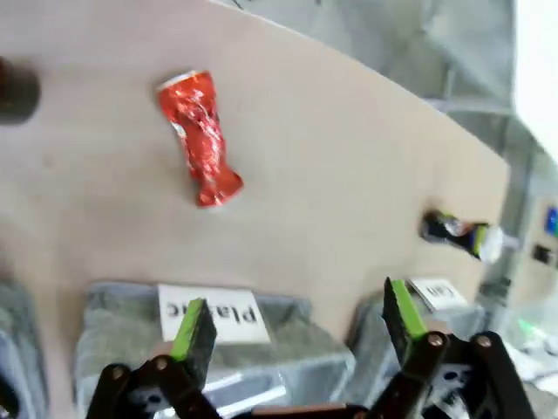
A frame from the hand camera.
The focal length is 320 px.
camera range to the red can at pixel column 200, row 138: 26 centimetres.
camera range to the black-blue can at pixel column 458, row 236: 42 centimetres.
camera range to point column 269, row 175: 34 centimetres.
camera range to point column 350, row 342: 46 centimetres.
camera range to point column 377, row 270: 46 centimetres.
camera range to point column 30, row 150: 23 centimetres.
